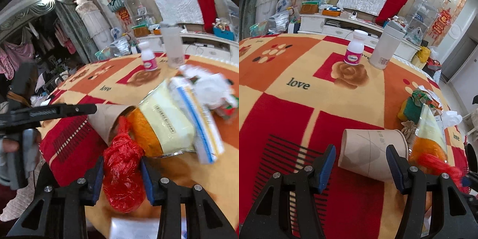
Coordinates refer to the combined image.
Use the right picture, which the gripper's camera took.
What's the length of the vector from the point at <390, 152> to the point at <369, 144>?
1: 6.7 centimeters
2: 2.4 centimeters
3: 4.0 centimeters
4: 1.5 centimeters
3
Depth ordering question: the brown rag at <409, 129> in front of the white flask at <386, 48> relative to the camera?
1: No
2: Yes
2
how far is the white flask at <386, 48> from the point at <410, 198> in real life
1: 17.0 centimeters
2: 36.7 centimeters
3: 53.9 centimeters
4: 25.0 centimeters
2
Of the brown paper cup at <373, 152> and the pink-labelled pill bottle at <356, 48>, which is a longer way from the camera?
1: the pink-labelled pill bottle
2: the brown paper cup
1
